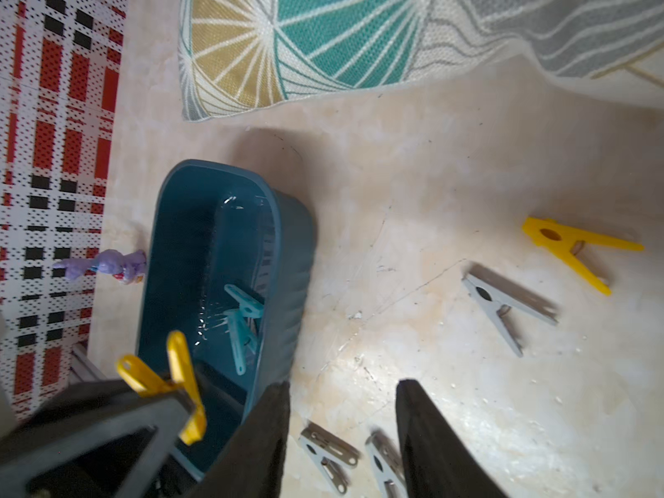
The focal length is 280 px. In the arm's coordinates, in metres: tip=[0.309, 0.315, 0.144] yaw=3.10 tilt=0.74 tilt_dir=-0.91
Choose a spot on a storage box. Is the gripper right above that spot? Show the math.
Storage box: at (298, 267)
Where the gripper would land: (433, 333)
Gap right in the picture: about -0.099 m
Gap up in the picture: about 0.044 m
Picture right, in the arm's axes = (cos(yaw), sin(yaw)) = (cos(3.10), sin(3.10)) = (-0.999, 0.042)
Picture up, in the arm's axes = (-sin(yaw), cos(yaw)) = (-0.042, -0.999)
Move = gap right * picture right + gap up * picture up = -0.099 * (-0.999, 0.042) + 0.044 * (-0.042, -0.999) = (0.097, -0.048) m
New position = tip + move = (0.309, 0.315) + (0.097, -0.048) = (0.406, 0.267) m
Distance to move = sqrt(0.097^2 + (-0.048)^2) = 0.108 m
Lined up (within 0.02 m)? 0.108 >= 0.02, so no
